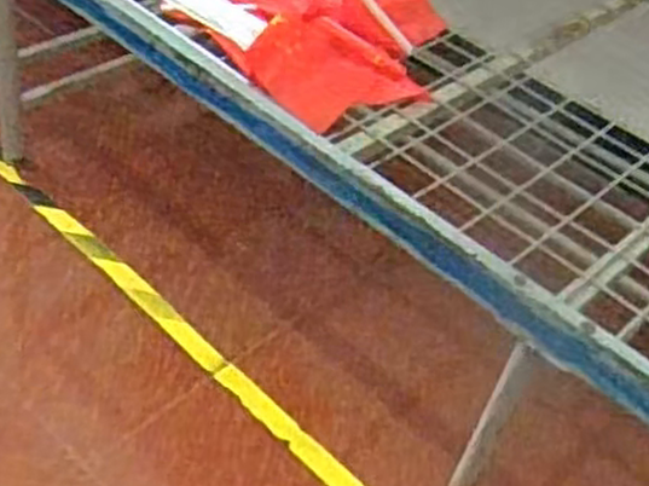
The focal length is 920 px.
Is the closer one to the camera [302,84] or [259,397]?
[302,84]

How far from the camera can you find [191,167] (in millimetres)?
1723

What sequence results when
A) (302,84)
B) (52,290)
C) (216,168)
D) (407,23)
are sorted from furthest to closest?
1. (216,168)
2. (52,290)
3. (407,23)
4. (302,84)

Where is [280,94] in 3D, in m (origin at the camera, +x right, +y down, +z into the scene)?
(-0.053, -0.181, 1.124)

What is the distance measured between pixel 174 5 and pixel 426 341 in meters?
0.628

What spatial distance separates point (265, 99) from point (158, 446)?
0.501m

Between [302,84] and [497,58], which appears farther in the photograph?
[497,58]

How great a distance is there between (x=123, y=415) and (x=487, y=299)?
0.587 meters

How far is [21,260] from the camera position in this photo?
4.929ft

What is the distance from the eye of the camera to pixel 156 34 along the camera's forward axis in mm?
1189

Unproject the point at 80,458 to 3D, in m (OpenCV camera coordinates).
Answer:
(-0.326, 0.289, 1.223)

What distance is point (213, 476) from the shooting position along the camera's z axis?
1.236 metres

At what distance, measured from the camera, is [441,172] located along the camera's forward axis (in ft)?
3.677

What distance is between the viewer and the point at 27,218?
1560 mm

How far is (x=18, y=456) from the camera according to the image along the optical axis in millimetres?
1205

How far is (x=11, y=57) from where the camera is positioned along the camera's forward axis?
1.577m

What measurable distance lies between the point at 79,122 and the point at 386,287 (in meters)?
0.672

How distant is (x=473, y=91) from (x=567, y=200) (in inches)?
8.96

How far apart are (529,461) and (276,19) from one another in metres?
0.746

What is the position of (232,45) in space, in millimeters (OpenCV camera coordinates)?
(-115, -247, 1149)

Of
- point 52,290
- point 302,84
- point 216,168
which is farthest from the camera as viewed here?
point 216,168

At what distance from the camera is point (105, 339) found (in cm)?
139.3

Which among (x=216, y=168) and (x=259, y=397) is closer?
(x=259, y=397)
